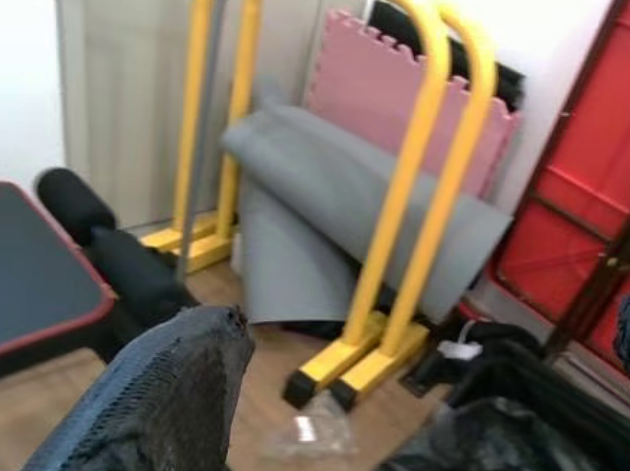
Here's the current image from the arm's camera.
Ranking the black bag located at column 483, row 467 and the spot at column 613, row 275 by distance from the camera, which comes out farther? The spot at column 613, row 275.
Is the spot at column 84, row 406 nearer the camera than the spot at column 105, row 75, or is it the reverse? The spot at column 84, row 406.
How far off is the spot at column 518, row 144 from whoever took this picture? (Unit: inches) Approximately 47.2 inches.
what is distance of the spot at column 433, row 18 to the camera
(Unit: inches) Approximately 34.7 inches.
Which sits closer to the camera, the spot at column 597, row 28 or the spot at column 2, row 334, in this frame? The spot at column 2, row 334.
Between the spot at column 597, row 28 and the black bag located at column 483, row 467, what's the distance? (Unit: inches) Approximately 29.5 inches.
